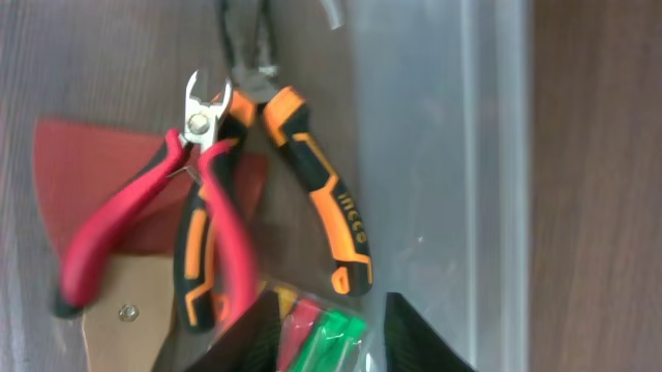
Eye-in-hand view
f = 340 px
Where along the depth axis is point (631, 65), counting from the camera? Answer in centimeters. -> 24.9
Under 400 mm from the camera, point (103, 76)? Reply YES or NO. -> YES
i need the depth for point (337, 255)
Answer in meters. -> 0.161
